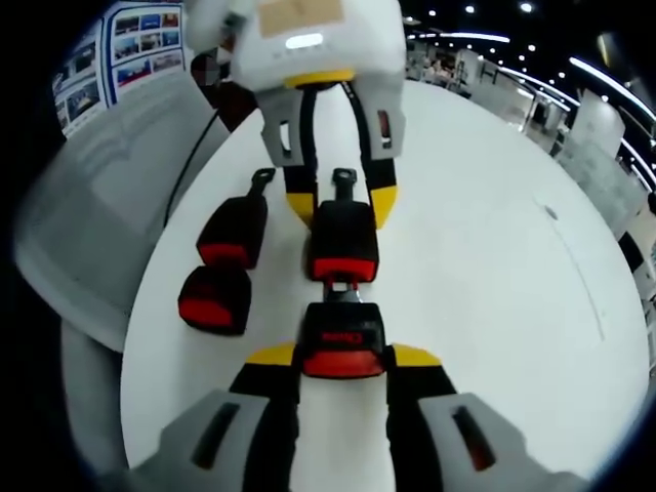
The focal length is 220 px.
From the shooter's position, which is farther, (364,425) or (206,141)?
(206,141)

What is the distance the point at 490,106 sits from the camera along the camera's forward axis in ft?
3.58

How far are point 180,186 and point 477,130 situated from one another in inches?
29.74

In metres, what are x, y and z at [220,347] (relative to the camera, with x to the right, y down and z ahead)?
(-0.084, 0.072, 0.131)

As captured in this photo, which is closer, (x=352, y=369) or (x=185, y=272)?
(x=352, y=369)

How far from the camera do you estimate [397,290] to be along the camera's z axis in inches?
6.48

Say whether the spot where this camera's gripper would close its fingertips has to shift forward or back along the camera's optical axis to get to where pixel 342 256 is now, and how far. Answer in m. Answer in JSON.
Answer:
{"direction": "forward", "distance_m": 0.021}

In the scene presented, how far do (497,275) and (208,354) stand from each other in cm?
26.6

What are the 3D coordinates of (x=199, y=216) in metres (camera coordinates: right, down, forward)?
(-0.159, -0.039, 0.214)

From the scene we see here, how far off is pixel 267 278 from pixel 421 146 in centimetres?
34.4

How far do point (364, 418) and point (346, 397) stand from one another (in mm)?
19

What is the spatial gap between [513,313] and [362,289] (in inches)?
5.90

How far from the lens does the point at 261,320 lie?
147 mm

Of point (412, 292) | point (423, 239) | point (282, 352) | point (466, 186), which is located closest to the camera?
point (282, 352)

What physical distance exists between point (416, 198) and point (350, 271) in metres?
0.14

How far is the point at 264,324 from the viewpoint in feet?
0.48

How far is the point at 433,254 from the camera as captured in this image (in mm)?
187

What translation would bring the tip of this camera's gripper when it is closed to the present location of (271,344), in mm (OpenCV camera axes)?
(-49, 4, 11)

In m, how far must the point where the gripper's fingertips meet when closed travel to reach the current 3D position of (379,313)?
0.03

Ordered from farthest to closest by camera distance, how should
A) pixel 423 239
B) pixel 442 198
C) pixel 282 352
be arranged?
pixel 442 198 → pixel 423 239 → pixel 282 352

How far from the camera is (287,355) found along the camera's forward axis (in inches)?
3.59

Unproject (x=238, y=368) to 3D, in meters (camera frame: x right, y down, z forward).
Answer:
(-0.068, 0.082, 0.123)

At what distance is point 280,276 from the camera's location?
0.17m

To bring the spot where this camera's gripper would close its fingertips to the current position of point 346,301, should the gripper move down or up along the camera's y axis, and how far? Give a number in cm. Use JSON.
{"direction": "up", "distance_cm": 2.7}

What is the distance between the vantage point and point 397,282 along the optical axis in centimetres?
16.9

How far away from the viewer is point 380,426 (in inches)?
4.02

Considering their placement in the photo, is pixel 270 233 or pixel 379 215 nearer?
pixel 379 215
